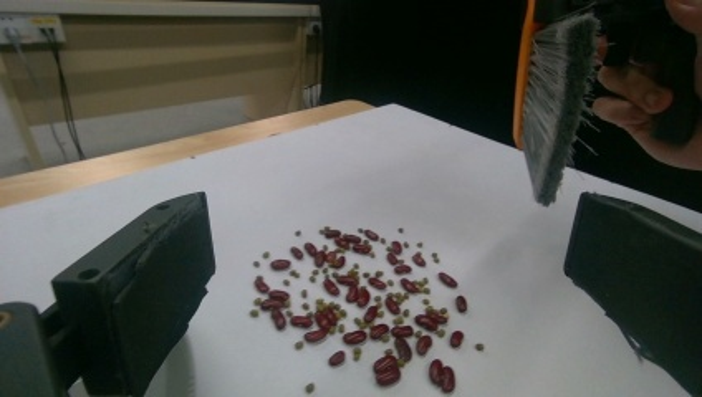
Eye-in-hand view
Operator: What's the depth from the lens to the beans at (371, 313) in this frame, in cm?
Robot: Roughly 25.6 centimeters from the viewpoint.
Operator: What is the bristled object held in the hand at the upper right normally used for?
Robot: It is normally used for sweeping up dust, crumbs or other small bits.
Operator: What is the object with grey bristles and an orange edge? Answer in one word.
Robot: Brush
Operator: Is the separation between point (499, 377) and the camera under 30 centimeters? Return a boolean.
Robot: True
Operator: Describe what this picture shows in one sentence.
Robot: Dark red beans and small green beans are scattered on a white tabletop between two dark gripper fingers, while a hand holds a brush at the upper right.
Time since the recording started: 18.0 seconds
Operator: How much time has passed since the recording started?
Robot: 18.0 seconds have passed since the recording started.
